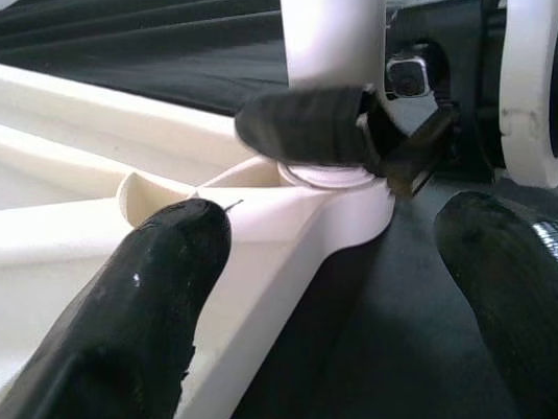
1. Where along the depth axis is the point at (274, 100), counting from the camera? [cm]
Estimated at 14 cm.
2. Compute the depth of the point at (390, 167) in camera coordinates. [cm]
About 12 cm.
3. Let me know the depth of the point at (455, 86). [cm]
Roughly 12 cm.
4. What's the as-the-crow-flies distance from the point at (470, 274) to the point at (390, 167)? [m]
Looks like 0.04 m.
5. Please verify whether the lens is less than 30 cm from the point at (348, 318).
yes
